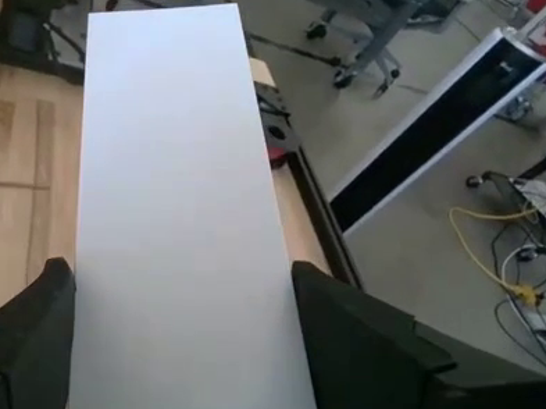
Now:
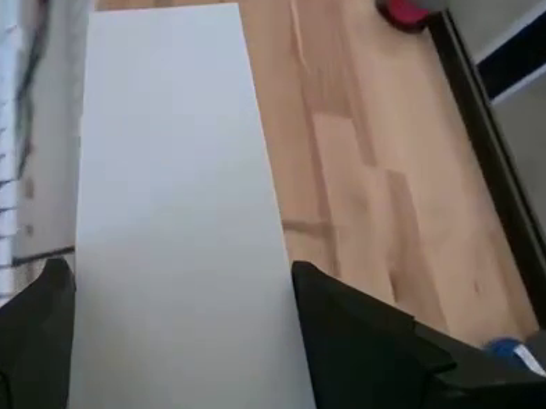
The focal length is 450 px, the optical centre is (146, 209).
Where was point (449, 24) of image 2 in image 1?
[302, 161]
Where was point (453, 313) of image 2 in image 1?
out of view
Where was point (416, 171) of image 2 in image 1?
hidden
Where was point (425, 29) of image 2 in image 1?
[285, 165]
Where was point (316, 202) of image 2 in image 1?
hidden
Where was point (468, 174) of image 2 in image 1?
hidden
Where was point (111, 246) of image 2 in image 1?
moved
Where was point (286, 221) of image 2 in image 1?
hidden
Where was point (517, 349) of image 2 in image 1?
out of view
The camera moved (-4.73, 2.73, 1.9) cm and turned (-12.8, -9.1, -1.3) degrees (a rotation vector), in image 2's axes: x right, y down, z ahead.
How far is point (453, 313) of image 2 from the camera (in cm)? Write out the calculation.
Match in image 1: out of view, so can't triangulate
Depth by eye ≈ 36.0 cm
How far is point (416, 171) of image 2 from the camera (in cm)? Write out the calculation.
Match in image 1: hidden, so can't triangulate
Depth by eye ≈ 42.1 cm
